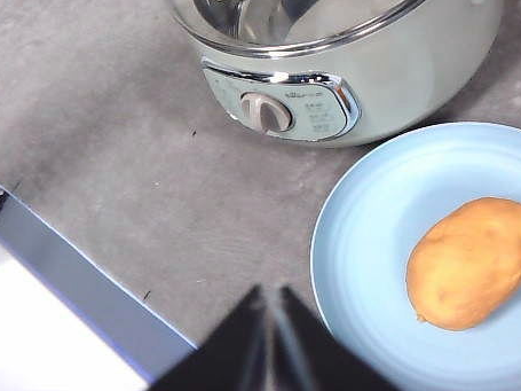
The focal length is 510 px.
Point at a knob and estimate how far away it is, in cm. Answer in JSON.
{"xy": [267, 114], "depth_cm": 36.7}
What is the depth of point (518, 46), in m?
0.416
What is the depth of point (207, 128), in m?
0.492
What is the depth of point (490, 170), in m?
0.377
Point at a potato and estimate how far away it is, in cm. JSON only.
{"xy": [475, 256], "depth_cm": 30.4}
